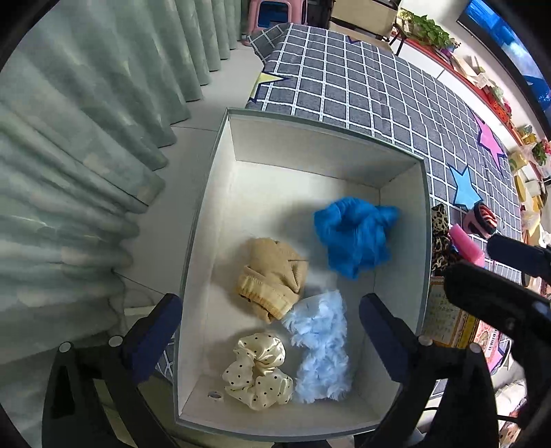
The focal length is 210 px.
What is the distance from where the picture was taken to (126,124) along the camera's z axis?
484mm

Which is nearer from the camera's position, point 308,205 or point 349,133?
point 349,133

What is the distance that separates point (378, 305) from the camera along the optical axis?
0.289 feet

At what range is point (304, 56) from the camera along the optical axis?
0.297 metres

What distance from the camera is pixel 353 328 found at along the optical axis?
0.752 ft

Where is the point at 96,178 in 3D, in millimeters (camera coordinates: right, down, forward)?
(-512, -167, 454)

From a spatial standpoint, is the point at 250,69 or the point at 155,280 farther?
the point at 250,69

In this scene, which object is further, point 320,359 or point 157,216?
point 157,216

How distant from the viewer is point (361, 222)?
193mm

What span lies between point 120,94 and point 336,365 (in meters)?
0.816

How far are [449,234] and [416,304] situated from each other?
0.158 metres

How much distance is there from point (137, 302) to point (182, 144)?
2.380 ft

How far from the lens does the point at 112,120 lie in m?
0.420

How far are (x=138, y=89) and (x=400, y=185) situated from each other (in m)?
0.766

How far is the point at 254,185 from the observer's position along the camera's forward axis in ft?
0.820

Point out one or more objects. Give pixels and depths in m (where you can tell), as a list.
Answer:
- cream dotted scrunchie (256, 374): 0.176 m
- white box (220, 179)
- bright blue cloth (354, 238): 0.193 m

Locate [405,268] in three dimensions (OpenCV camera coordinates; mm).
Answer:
(139, 34, 183)

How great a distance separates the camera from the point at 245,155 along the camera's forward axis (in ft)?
0.786
